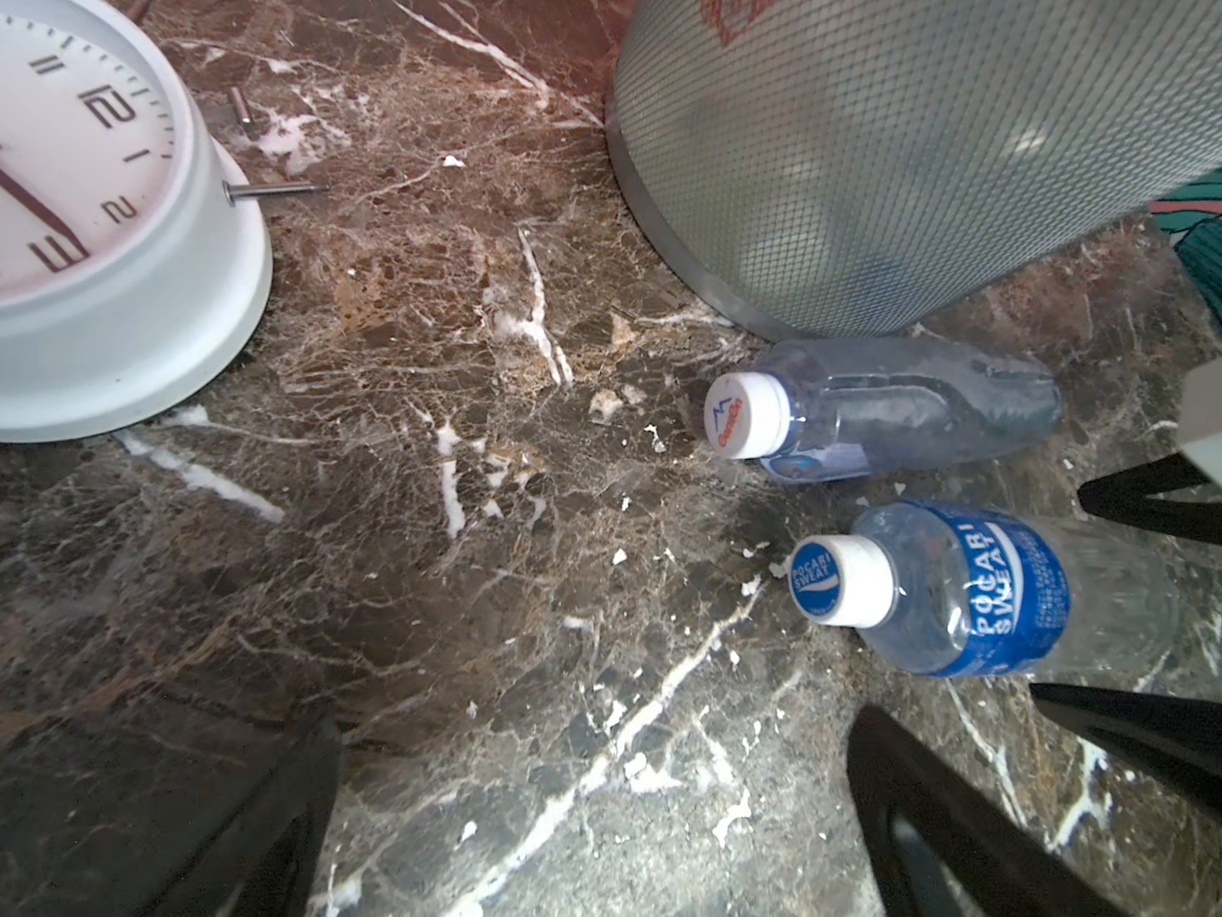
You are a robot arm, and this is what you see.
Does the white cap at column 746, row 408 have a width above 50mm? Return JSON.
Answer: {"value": false}
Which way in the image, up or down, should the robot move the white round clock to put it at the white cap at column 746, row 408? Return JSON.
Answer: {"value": "down"}
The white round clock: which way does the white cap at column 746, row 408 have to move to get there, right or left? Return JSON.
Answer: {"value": "left"}
